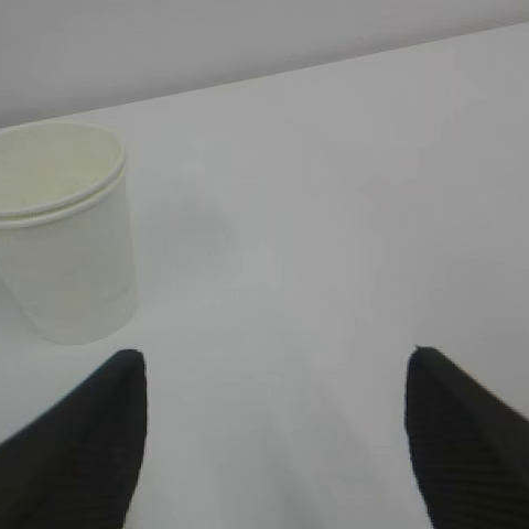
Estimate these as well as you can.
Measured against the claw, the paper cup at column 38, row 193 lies left.
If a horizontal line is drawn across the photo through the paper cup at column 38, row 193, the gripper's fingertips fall below it.
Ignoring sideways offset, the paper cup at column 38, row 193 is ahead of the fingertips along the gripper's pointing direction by 6.0 inches.
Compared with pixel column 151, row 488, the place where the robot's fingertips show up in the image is higher.
